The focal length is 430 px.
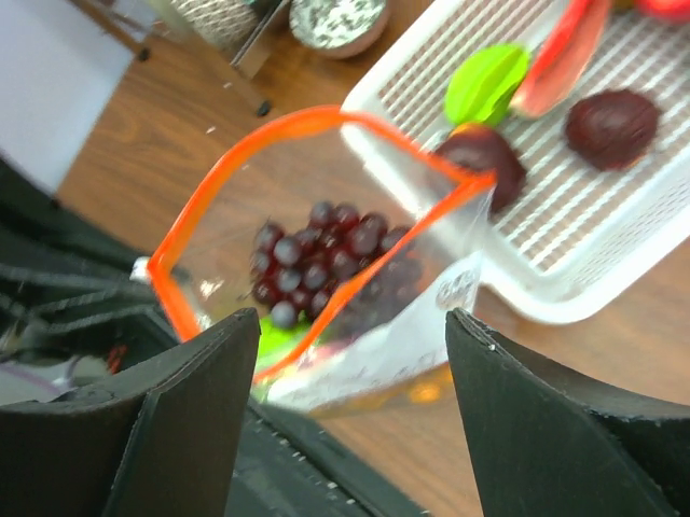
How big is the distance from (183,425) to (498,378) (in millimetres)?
68

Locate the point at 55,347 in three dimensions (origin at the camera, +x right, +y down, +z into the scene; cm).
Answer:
(-31.2, 8.6, 43.9)

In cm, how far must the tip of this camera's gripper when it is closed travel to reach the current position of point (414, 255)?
5.9

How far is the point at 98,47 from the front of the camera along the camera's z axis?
62.5 cm

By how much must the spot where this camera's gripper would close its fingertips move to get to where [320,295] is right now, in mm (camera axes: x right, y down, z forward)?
(-21, 3, 136)

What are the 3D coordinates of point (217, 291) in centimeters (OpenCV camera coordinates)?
(-9.0, 1.7, 27.9)

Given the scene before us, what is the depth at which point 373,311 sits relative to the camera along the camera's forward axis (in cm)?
20.2

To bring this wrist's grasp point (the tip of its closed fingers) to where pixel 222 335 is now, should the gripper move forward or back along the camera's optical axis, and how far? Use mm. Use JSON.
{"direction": "back", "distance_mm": 35}

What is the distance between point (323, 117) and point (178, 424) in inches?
7.30

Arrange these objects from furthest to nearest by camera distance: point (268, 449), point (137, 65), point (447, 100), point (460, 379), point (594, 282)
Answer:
point (137, 65)
point (268, 449)
point (447, 100)
point (594, 282)
point (460, 379)

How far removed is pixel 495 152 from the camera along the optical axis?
1.154 feet

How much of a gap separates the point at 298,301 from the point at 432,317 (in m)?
0.107

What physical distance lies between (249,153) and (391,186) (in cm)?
13.3

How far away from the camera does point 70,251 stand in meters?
0.232

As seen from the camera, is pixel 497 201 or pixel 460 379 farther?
pixel 497 201

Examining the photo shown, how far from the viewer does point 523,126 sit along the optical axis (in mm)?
414

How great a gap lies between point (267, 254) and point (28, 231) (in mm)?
132

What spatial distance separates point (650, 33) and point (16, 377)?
866 mm

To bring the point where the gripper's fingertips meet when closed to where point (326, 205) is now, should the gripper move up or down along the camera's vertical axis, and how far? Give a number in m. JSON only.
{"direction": "up", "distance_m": 0.059}

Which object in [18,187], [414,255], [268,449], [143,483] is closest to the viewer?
[143,483]

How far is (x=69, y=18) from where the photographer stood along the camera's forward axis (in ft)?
1.913

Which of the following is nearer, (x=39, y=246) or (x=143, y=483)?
(x=143, y=483)

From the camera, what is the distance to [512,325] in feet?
1.274

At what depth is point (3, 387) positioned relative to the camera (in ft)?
1.987

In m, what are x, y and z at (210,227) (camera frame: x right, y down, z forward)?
(-0.088, -0.023, 0.261)

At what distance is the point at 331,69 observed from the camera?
1.691 feet

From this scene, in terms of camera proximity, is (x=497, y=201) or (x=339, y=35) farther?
(x=339, y=35)
